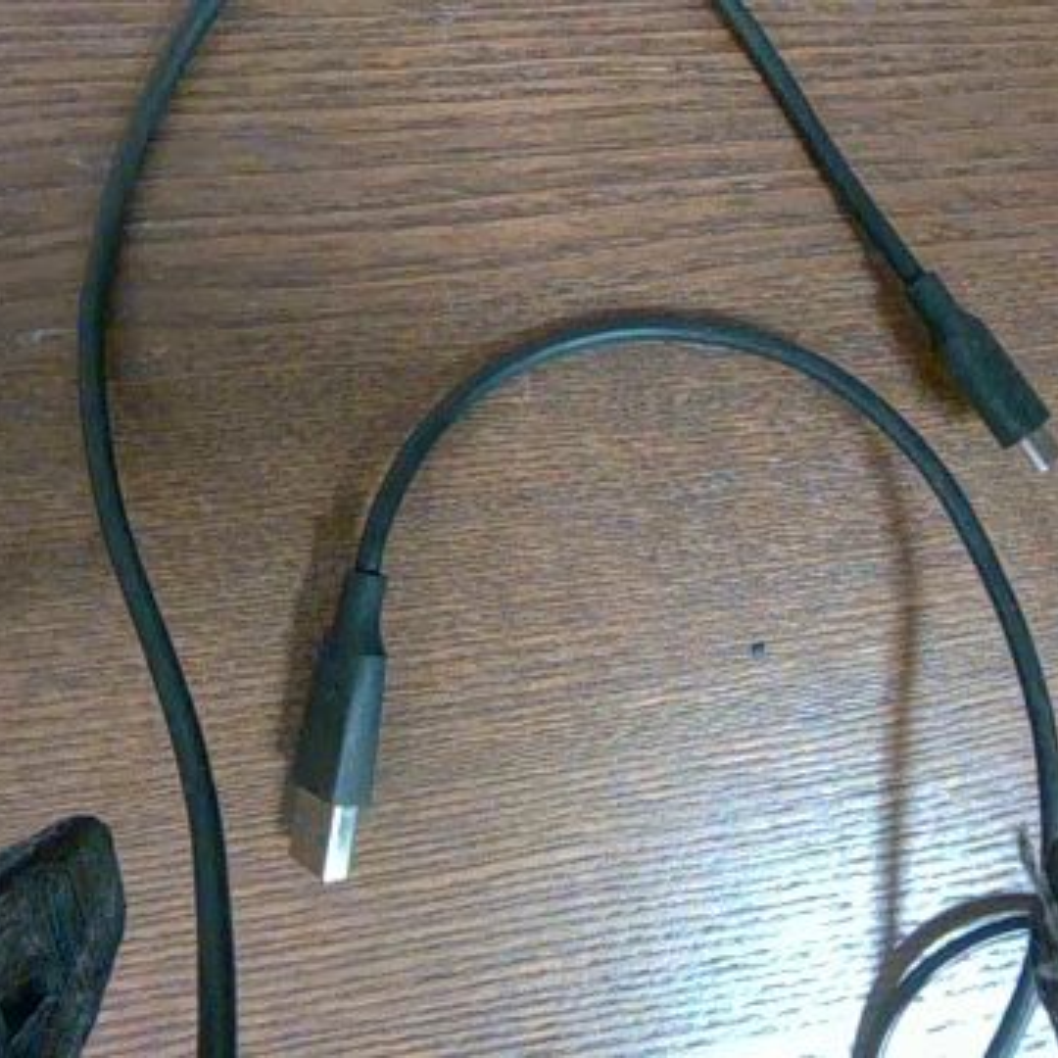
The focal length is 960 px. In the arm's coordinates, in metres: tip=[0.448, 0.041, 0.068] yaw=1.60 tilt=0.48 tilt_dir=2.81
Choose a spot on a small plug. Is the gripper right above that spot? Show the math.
Small plug: at (336, 759)
Spot straight below the gripper: (509, 729)
Gap right in the image: about -0.029 m
Gap up in the image: about -0.002 m
Image right, in the arm's axes = (cos(yaw), sin(yaw)) = (cos(1.60), sin(1.60)) = (-0.029, 1.000)
Image up, in the arm's axes = (-sin(yaw), cos(yaw)) = (-1.000, -0.029)
Move = gap right * image right + gap up * image up = -0.029 * (-0.029, 1.000) + (-0.002) * (-1.000, -0.029) = (0.003, -0.029) m
Goal = tip + move = (0.448, 0.041) + (0.003, -0.029) = (0.451, 0.012) m
Length of the move = sqrt(0.003^2 + (-0.029)^2) = 0.029 m
Lined up (within 0.02 m)? 0.029 >= 0.02, so no
